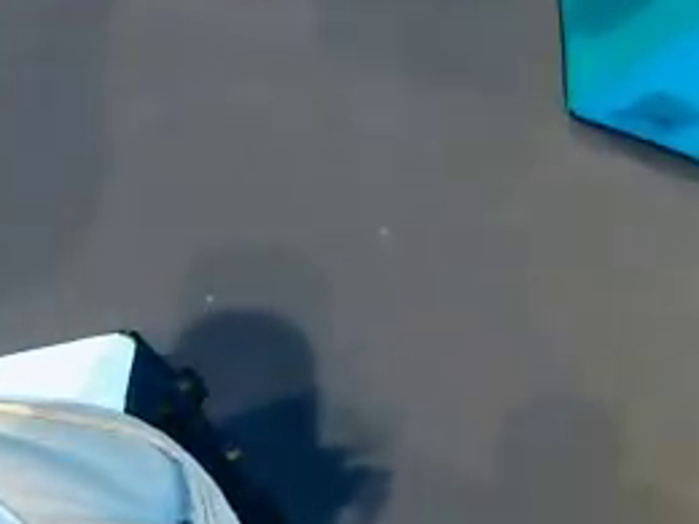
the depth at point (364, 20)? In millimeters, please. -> 282 millimeters
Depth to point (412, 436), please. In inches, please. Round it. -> 10 inches
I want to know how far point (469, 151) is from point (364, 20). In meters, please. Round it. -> 0.09 meters
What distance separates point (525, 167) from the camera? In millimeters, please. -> 288 millimeters
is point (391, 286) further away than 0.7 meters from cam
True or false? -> false
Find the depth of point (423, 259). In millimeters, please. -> 273 millimeters
